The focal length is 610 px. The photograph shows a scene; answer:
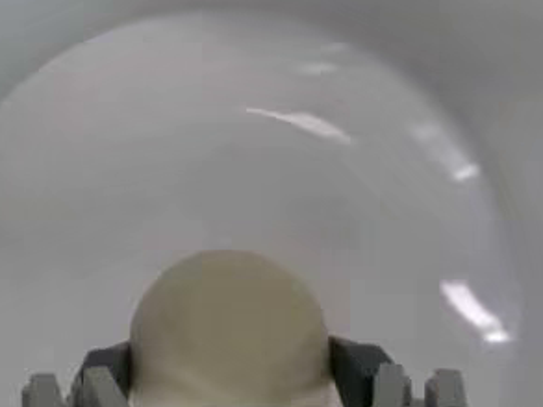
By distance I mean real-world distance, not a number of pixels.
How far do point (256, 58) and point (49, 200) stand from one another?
12.7 cm

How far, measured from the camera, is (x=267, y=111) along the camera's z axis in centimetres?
32.3

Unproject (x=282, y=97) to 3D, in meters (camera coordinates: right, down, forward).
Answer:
(0.005, -0.055, 0.324)

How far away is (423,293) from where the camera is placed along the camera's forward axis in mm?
351

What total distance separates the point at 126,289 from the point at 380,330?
142mm

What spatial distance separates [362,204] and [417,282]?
5.4 centimetres

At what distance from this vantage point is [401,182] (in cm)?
34.3

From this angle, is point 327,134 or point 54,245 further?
point 327,134

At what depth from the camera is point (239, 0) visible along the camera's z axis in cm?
33.0

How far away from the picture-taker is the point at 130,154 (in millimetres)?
306

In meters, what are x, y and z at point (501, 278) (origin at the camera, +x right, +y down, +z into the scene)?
(0.128, 0.042, 0.357)

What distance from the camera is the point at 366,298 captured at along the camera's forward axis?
345mm

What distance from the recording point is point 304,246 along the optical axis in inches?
13.18

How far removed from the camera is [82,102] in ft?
0.960

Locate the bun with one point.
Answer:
(227, 319)

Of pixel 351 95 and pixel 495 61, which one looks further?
pixel 495 61

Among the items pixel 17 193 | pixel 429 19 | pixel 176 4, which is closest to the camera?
pixel 17 193

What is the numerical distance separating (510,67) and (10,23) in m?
0.283
